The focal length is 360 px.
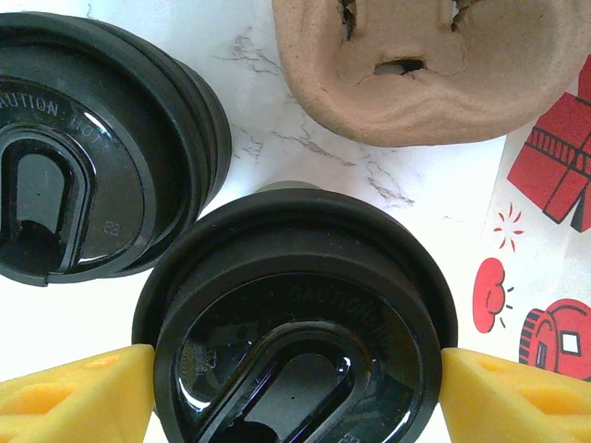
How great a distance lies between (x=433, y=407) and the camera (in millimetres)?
89

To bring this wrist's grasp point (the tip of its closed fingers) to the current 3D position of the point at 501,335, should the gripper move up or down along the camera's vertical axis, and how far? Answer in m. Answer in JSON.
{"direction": "down", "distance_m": 0.020}

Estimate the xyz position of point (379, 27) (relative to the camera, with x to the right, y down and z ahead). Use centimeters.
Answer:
(3.5, -8.4, 15.3)

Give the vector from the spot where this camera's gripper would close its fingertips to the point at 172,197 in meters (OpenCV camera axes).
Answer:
(-0.040, -0.045, 0.023)

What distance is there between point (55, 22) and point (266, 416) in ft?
0.379

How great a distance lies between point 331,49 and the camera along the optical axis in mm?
139

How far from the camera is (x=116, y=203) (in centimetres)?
11.1

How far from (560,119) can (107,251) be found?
19.0 cm

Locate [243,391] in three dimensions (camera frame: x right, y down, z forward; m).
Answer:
(-0.012, 0.039, 0.083)

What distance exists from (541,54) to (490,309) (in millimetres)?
128

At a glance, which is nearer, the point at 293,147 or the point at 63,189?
the point at 63,189

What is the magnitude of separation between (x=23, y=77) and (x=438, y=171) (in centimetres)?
18.0

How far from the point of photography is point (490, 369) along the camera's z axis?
0.253ft

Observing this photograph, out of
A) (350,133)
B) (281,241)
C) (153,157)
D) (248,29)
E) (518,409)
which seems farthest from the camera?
(248,29)

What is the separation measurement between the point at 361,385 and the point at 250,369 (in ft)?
0.085

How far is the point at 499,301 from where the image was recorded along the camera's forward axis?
0.618 feet

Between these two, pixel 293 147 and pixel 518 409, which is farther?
pixel 293 147

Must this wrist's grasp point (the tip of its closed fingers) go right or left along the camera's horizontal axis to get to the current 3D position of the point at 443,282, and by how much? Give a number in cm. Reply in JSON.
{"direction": "right", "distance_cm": 3.7}

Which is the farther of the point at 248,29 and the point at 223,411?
the point at 248,29

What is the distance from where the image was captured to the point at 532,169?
0.172 metres

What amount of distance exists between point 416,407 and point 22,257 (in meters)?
0.126

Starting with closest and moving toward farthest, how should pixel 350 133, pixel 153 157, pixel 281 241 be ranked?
pixel 281 241 → pixel 153 157 → pixel 350 133

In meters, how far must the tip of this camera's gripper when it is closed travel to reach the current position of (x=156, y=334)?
0.038

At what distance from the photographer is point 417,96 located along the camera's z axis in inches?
4.96

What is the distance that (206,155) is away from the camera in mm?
127

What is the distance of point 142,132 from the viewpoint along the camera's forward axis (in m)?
0.103

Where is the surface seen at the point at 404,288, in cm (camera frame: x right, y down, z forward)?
(2.4, 1.4, 8.0)
